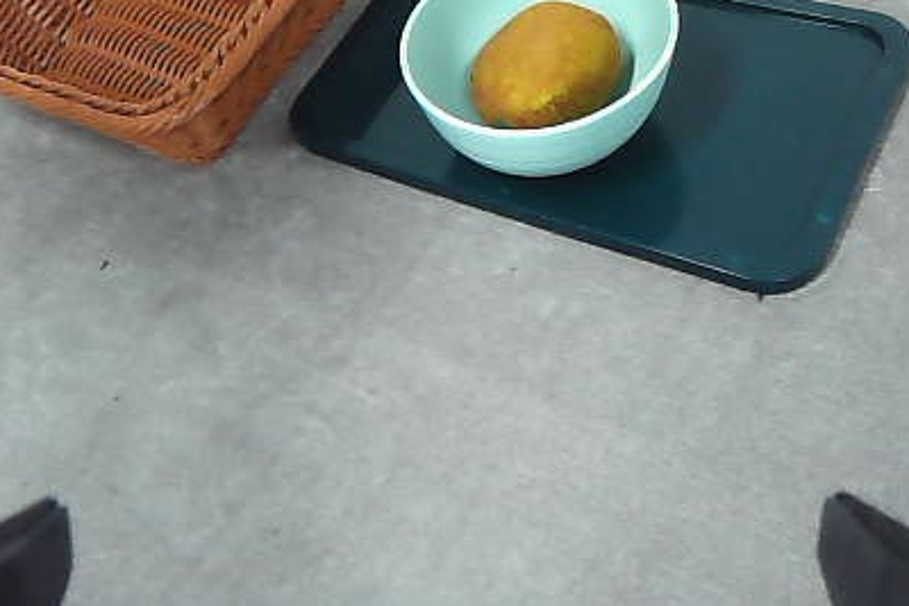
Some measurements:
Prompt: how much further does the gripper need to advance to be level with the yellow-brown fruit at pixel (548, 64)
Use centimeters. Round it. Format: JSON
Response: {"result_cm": 34}

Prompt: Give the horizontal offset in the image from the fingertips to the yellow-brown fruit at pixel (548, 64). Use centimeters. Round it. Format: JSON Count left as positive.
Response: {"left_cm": -4}

